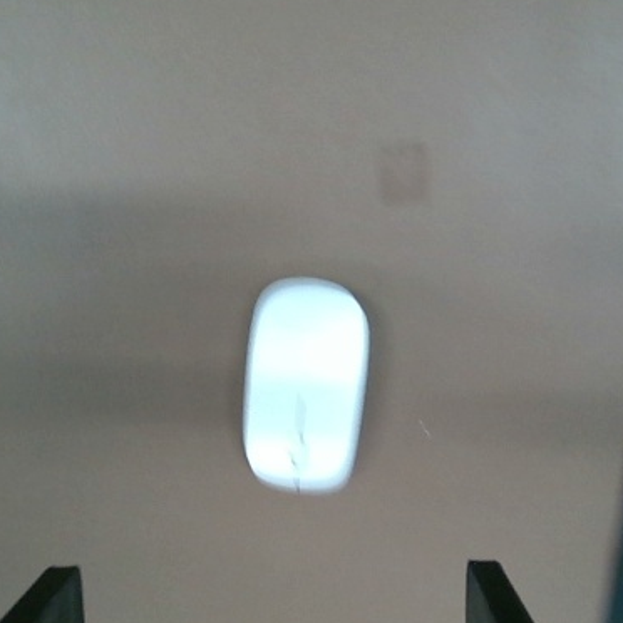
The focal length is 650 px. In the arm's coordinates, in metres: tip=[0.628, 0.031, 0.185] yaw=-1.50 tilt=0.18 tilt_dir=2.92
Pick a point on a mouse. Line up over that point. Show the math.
Mouse: at (305, 386)
Spot straight below the gripper: (315, 360)
Gap right in the image ≈ -0.006 m
Gap up in the image ≈ -0.014 m
Image right, in the arm's axes = (cos(yaw), sin(yaw)) = (cos(-1.50), sin(-1.50)) = (0.071, -0.997)
Image up, in the arm's axes = (-sin(yaw), cos(yaw)) = (0.997, 0.071)
Move = gap right × image right + gap up × image up = -0.006 × (0.071, -0.997) + (-0.014) × (0.997, 0.071) = (-0.014, 0.005) m
New position = tip + move = (0.628, 0.031) + (-0.014, 0.005) = (0.614, 0.036) m
Distance to move = √((-0.014)² + 0.005²) = 0.015 m
Lined up to begin with (within 0.02 m)? 0.015 < 0.02, so yes
